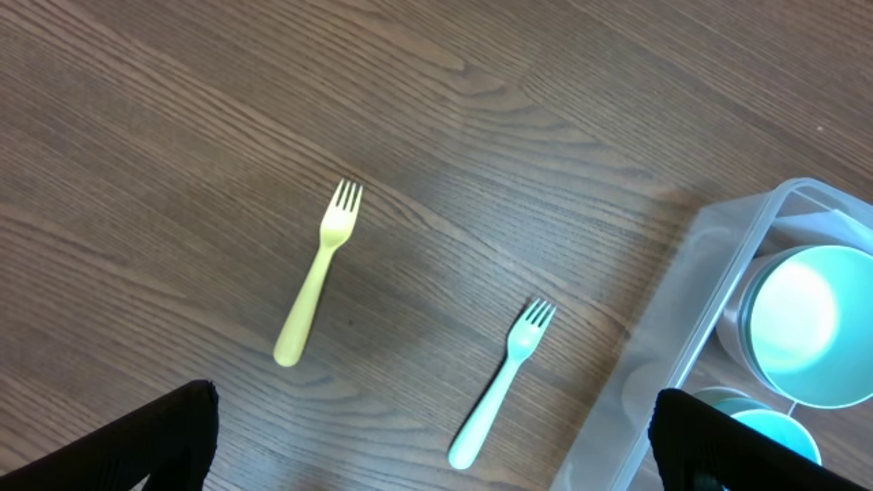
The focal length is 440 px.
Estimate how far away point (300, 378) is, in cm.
36.9
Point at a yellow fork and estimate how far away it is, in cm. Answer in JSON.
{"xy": [337, 222], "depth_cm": 36.3}
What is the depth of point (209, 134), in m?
0.361
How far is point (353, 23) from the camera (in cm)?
36.5
